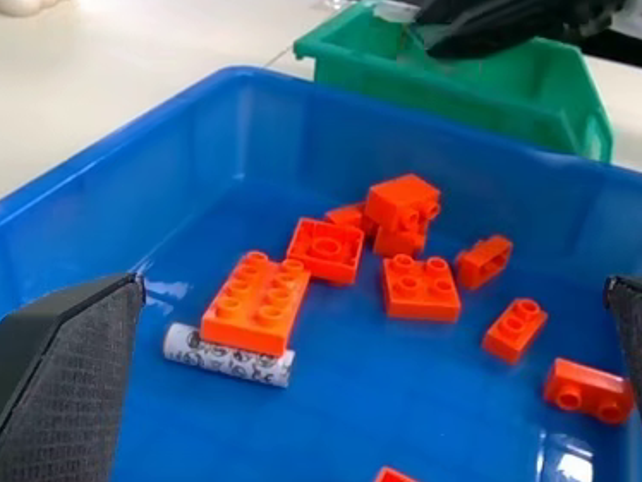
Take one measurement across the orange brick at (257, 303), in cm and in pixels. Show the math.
True size ≈ 2.9 cm
Edge pixels: (222, 291), (295, 316)
Size in pixels = √((295 - 222)² + (316 - 291)²) = 77 px
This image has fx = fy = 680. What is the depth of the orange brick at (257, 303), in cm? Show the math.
Distance from the camera = focal length × true size / size in pixels = 680 × 2.9 / 77 = 25.6 cm
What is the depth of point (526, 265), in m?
0.324
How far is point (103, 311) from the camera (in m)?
0.085
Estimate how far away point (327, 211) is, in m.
0.341
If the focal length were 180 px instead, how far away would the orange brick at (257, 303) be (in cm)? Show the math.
Distance from the camera = focal length × true size / size in pixels = 180 × 2.9 / 77 = 6.8 cm
